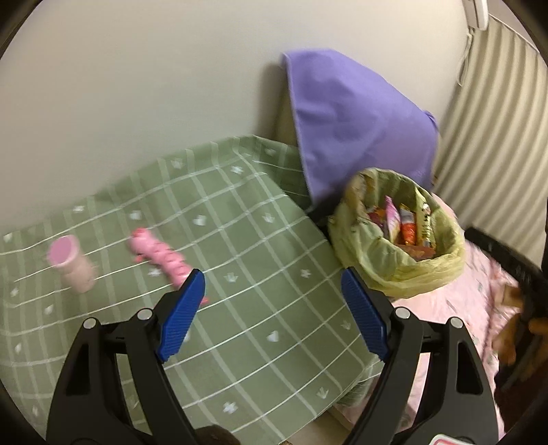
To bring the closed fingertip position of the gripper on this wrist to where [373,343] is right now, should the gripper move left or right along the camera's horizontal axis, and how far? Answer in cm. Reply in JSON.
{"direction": "right", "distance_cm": 4.2}

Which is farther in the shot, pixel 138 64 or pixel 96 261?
pixel 96 261

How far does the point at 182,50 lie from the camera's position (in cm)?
19.7

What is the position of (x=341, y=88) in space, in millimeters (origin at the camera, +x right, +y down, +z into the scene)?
(126, -233, 310)

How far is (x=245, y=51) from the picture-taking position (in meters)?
0.248

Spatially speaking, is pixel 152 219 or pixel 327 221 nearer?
pixel 152 219

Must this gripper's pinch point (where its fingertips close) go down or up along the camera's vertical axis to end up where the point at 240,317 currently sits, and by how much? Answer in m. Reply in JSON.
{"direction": "down", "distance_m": 0.089}

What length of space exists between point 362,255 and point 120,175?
1.189 ft

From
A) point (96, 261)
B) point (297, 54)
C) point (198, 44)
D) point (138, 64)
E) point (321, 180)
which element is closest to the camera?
point (138, 64)

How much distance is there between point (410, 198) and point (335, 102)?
0.233 metres

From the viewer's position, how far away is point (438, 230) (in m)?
0.290

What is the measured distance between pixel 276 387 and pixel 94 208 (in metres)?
0.355

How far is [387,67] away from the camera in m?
0.443

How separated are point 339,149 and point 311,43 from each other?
21.9 cm

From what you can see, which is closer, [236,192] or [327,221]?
[236,192]

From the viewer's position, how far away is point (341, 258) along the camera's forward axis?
0.905ft

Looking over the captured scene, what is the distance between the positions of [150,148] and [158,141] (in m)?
0.018

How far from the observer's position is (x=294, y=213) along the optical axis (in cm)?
33.7

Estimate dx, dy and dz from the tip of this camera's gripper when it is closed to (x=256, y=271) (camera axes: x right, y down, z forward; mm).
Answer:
(-20, 41, 161)

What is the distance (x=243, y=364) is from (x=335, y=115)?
40.5 cm

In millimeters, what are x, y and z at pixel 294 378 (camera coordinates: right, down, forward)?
(27, 187, 193)

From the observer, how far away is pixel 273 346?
0.221m

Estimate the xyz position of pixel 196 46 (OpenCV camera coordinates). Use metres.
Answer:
(-0.103, -0.238, 0.203)

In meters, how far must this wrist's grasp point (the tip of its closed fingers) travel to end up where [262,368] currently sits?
0.153

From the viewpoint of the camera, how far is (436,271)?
20.0cm

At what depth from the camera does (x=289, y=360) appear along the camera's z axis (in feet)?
0.688

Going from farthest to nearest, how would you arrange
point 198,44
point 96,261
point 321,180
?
point 321,180 > point 96,261 > point 198,44
